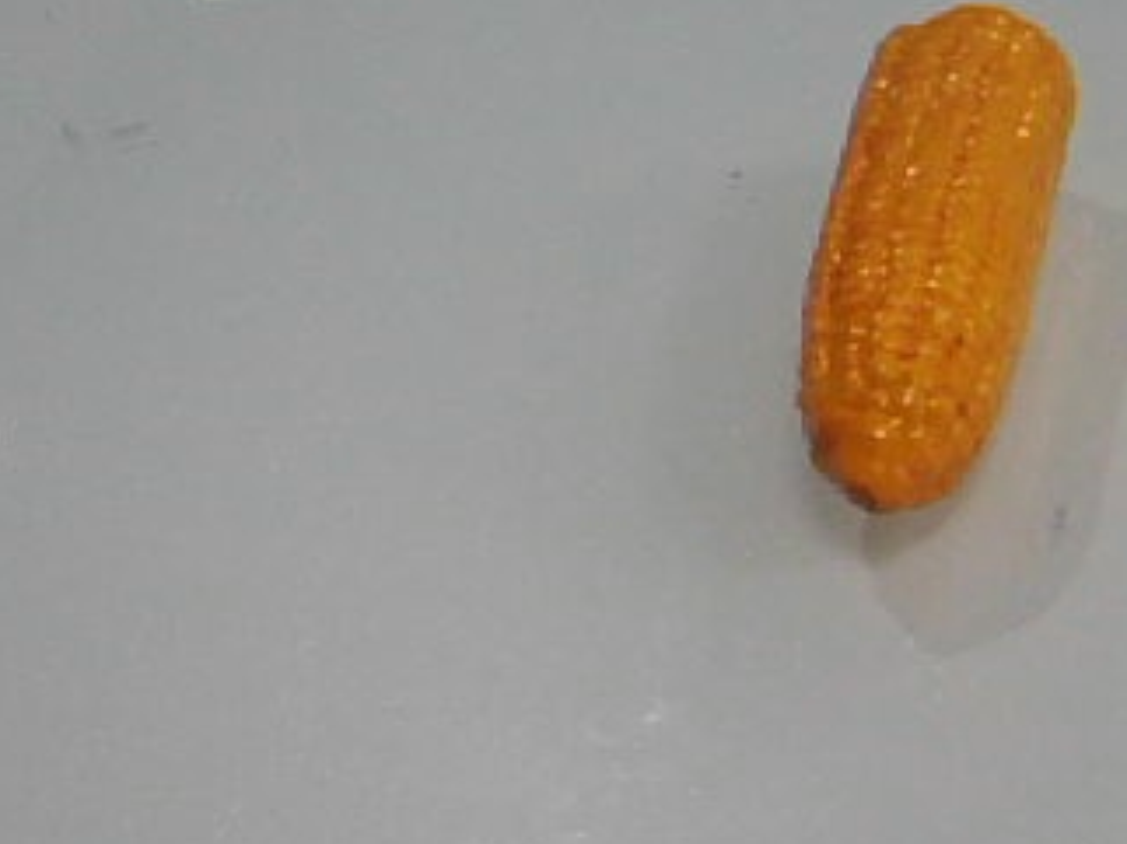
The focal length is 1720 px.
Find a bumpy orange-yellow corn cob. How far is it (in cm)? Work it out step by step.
Pixel: (943, 197)
Endpoints: (825, 230), (1032, 282)
Apparent size = sqrt((1032 - 825)^2 + (282 - 230)^2) = 213 px
Physical size: about 4.1 cm
Depth = focal length * physical size / apparent size = 1720 * 4.1 / 213 = 33.1 cm
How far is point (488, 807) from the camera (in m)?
0.295
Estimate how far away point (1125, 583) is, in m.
0.302
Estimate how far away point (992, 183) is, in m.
0.334
